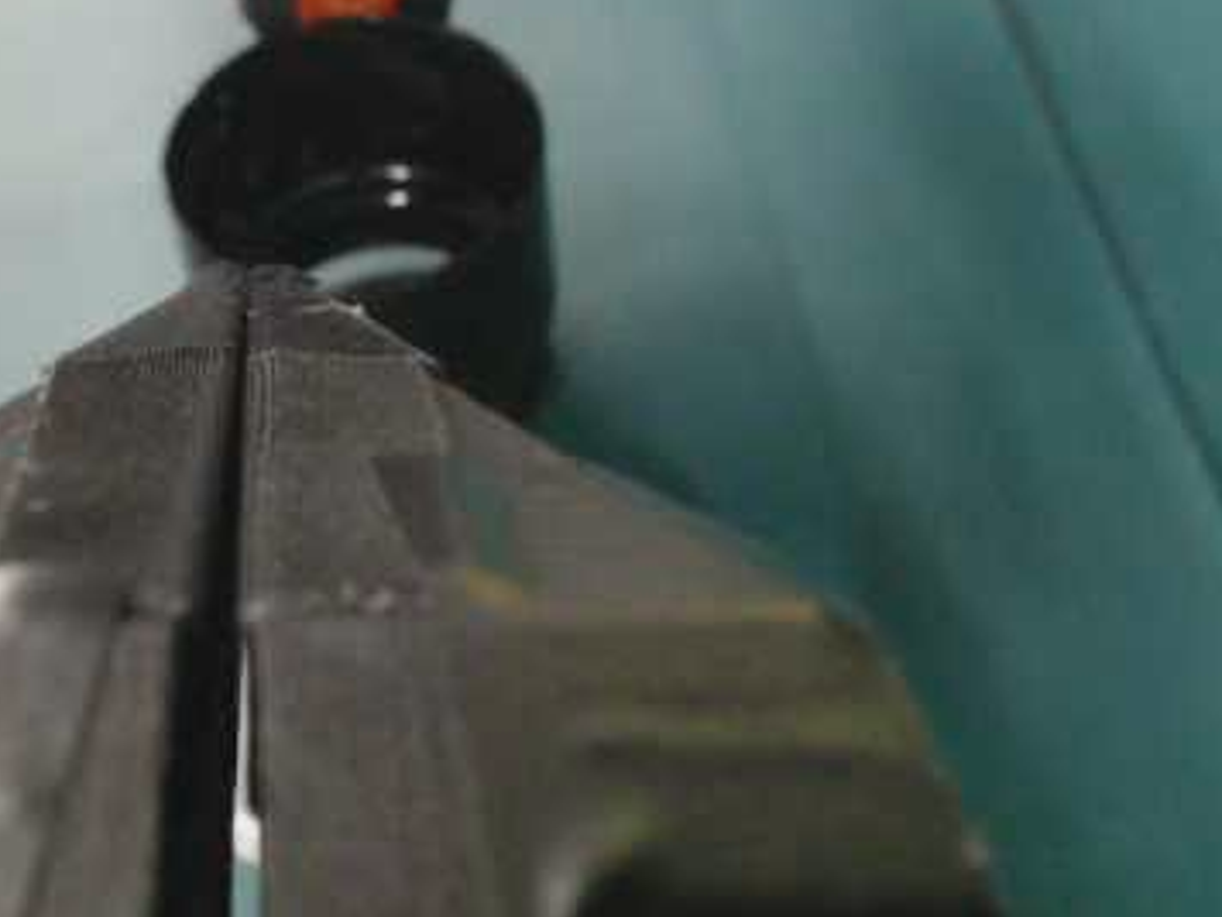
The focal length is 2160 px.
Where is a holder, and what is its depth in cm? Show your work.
Pixel: (355, 187)
Edges: (205, 83), (550, 254)
Span in the image = sqrt((550 - 205)**2 + (254 - 83)**2) = 385 px
True span ~ 7.4 cm
Depth = focal length * true span / span in the image = 2160 * 7.4 / 385 = 41.5 cm
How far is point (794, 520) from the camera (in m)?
0.41
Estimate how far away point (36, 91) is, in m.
0.52
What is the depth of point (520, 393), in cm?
42.5
